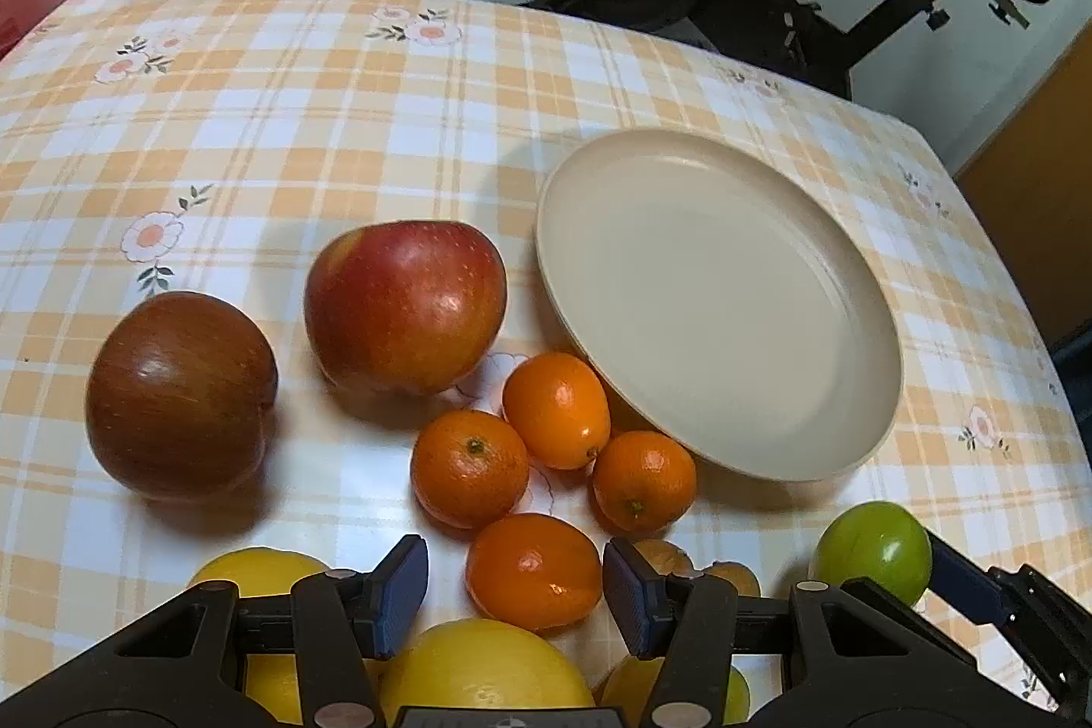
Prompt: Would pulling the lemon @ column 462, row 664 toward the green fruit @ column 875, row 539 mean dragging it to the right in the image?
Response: yes

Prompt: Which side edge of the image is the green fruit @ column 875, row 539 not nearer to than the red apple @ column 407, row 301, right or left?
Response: left

